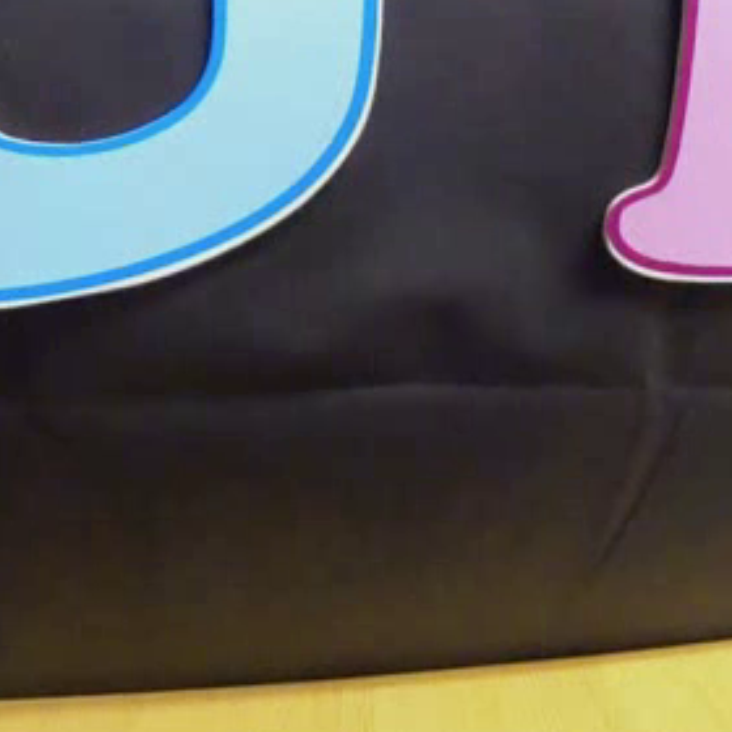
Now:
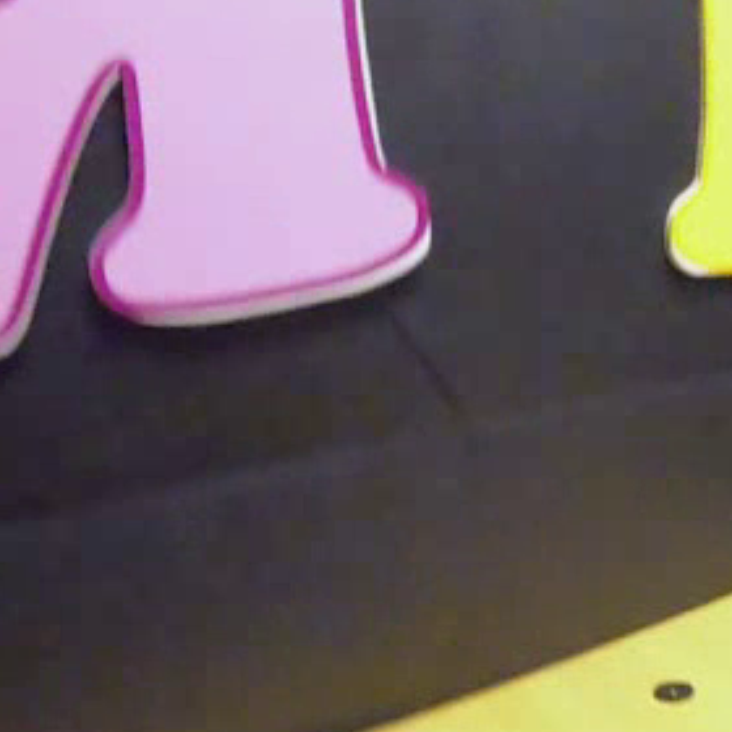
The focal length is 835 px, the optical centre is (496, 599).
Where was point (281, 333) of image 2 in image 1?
out of view
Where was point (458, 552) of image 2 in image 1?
out of view
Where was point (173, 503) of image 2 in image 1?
out of view
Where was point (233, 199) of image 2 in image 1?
out of view
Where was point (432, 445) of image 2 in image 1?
out of view
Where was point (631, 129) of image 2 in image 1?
out of view
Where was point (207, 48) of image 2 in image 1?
out of view
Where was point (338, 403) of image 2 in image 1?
out of view
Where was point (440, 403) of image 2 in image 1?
out of view
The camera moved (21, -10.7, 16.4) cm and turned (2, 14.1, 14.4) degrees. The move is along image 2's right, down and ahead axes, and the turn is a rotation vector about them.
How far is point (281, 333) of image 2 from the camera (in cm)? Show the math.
In image 1: out of view, so can't triangulate
Depth by eye ≈ 29.0 cm
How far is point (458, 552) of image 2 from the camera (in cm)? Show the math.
In image 1: out of view, so can't triangulate
Depth by eye ≈ 41.1 cm
